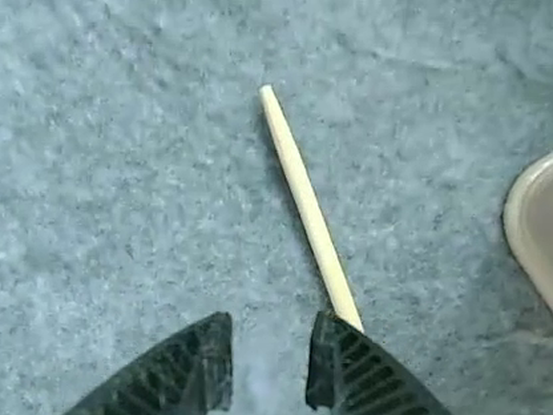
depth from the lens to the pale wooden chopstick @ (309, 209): 6.5 inches
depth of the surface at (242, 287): 6.6 inches
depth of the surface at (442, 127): 6.9 inches
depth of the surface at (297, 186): 6.6 inches
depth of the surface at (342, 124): 6.8 inches
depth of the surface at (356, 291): 6.6 inches
